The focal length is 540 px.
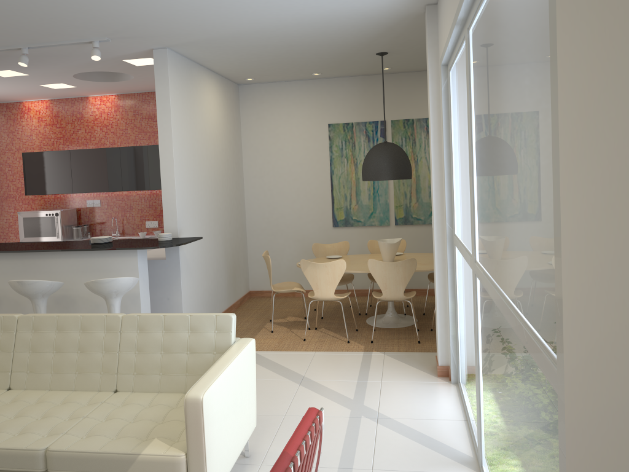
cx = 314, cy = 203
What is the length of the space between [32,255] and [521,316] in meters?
4.88

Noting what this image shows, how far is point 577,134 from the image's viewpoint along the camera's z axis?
1046mm

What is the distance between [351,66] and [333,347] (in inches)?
142

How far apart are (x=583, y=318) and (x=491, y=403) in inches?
75.8

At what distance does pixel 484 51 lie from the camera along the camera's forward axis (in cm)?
255

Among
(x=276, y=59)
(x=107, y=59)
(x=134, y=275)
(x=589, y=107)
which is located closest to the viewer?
(x=589, y=107)

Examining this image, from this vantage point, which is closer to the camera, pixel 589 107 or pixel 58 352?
pixel 589 107

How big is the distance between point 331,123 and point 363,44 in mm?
2071

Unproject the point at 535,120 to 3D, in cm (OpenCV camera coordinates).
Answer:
(66, -25, 163)

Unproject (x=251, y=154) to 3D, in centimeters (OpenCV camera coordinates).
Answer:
(-94, -74, 812)

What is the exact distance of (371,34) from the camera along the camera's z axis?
216 inches

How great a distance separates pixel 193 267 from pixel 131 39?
2.49 meters

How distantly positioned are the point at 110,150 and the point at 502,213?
277 inches

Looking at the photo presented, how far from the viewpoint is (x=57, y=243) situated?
5.70 meters

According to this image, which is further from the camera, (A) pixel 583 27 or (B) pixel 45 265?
(B) pixel 45 265

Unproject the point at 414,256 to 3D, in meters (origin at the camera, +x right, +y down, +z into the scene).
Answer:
(1.26, 0.66, 6.83)

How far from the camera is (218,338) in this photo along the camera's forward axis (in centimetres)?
353

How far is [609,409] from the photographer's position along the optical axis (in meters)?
0.93

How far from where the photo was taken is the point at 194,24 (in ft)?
15.9

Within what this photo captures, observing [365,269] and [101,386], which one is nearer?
[101,386]

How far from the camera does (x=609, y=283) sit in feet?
2.97

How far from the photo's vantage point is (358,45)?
5.94 meters

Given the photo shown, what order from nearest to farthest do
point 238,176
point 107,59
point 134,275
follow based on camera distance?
point 134,275, point 107,59, point 238,176
